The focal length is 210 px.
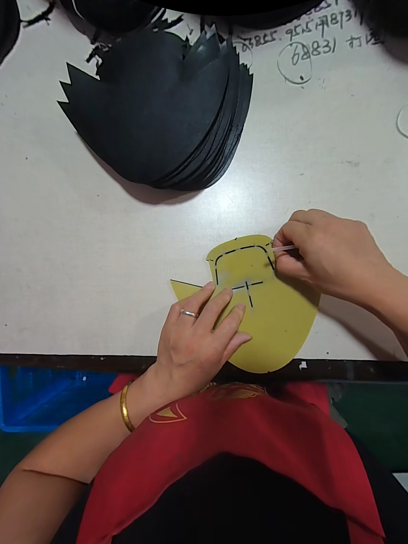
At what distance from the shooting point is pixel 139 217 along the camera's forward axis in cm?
31.0

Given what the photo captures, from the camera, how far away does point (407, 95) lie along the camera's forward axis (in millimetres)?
270

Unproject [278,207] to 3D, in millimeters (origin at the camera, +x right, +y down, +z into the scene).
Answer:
(103, -89, 292)

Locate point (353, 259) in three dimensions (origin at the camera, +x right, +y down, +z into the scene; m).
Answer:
(0.146, -0.012, 0.206)

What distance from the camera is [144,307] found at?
12.12 inches

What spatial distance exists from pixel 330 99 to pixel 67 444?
0.55 metres

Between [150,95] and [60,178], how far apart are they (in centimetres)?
17.8

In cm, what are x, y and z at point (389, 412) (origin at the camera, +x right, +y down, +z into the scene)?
(35.9, 27.2, 41.0)

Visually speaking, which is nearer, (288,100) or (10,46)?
(288,100)

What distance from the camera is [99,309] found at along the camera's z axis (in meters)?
0.31

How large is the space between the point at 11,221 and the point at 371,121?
53.2cm

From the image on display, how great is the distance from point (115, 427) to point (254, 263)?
0.27 m

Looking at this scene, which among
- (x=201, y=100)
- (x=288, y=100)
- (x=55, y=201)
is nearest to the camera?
(x=201, y=100)

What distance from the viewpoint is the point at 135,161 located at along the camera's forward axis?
0.877ft

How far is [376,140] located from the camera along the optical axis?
27.4 centimetres

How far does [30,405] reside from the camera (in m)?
0.86

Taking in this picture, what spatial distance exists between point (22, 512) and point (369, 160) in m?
0.55

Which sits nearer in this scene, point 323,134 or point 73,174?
point 323,134

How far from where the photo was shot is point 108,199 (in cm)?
31.5

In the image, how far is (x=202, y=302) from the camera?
0.27 metres

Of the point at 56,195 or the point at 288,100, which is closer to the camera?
the point at 288,100

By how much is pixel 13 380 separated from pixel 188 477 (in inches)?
39.74

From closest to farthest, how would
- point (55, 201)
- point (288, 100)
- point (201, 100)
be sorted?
1. point (201, 100)
2. point (288, 100)
3. point (55, 201)
